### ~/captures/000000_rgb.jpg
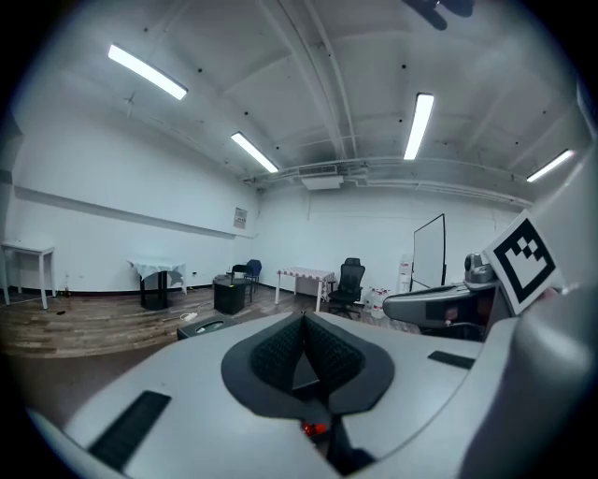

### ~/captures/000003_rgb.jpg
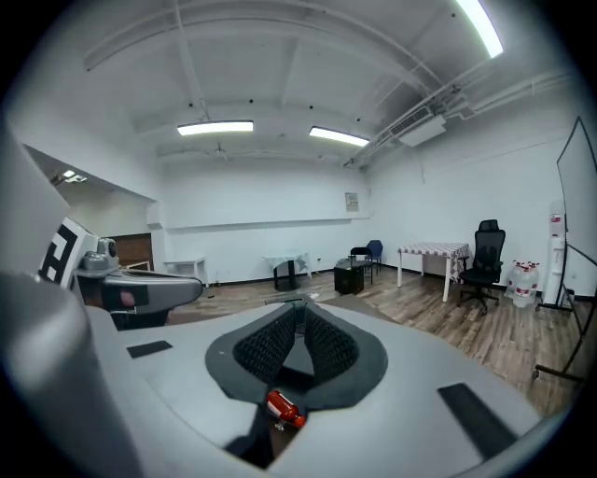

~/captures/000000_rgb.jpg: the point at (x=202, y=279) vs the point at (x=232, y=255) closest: point at (x=202, y=279)
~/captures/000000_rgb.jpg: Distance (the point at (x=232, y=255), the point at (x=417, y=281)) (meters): 4.58
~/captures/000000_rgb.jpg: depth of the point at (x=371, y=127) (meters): 2.25
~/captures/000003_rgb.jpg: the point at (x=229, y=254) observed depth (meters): 3.42
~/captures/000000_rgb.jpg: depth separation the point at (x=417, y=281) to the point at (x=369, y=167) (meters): 1.19
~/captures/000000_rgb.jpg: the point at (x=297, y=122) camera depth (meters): 2.31
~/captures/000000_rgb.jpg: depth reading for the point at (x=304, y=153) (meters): 3.24
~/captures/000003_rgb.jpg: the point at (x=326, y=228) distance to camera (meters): 4.04
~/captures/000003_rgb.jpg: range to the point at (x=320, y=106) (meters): 2.25
